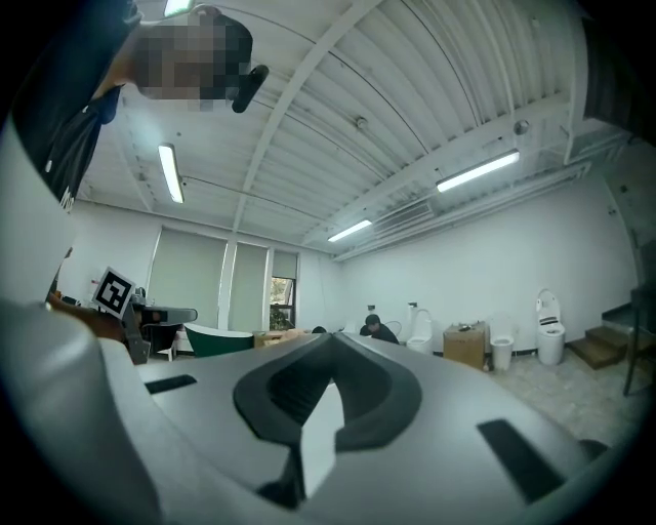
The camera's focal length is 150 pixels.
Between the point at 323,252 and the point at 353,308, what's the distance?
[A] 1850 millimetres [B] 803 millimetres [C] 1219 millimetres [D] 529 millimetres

[A]

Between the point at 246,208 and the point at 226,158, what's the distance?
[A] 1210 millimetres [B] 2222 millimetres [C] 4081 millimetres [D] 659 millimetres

[A]

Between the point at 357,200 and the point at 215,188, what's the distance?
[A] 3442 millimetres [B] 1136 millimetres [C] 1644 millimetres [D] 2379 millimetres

[D]

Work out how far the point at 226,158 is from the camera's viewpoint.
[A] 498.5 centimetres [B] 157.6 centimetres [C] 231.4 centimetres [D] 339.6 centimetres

[B]

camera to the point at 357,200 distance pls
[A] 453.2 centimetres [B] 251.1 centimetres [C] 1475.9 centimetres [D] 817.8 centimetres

[B]

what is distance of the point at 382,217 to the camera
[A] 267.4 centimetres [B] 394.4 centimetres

[A]

